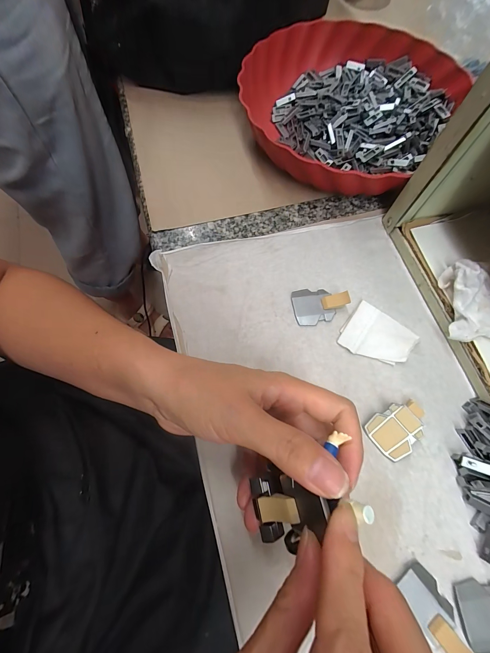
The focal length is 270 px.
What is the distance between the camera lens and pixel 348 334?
241 mm

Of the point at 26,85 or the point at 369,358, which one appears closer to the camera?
the point at 369,358

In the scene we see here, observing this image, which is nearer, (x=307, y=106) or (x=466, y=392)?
(x=466, y=392)

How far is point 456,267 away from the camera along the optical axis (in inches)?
8.86

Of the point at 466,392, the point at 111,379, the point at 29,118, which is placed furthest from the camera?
the point at 29,118

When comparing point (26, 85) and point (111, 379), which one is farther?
point (26, 85)

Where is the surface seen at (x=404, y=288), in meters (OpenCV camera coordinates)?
(0.151, -0.036, 0.258)

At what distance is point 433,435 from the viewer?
214mm

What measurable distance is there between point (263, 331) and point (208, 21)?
1.139 feet

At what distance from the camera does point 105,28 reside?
35.0cm

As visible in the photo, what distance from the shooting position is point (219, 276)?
0.26 metres

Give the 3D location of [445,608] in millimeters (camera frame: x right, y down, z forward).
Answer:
(128, 180, 175)

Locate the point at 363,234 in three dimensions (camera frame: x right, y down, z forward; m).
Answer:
(0.121, -0.094, 0.278)

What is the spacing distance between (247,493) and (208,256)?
0.20 meters

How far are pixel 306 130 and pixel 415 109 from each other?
117 mm

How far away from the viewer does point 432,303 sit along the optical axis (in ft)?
0.80

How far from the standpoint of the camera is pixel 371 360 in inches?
9.21

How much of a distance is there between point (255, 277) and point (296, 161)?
11.1 cm

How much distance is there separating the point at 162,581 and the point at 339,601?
0.812 feet

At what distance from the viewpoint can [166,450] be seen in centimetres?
29.0

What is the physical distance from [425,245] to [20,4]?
43.2 centimetres

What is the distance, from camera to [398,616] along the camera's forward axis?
9.2 cm

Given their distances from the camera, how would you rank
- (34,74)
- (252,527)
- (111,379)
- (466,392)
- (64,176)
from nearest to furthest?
1. (252,527)
2. (111,379)
3. (466,392)
4. (34,74)
5. (64,176)
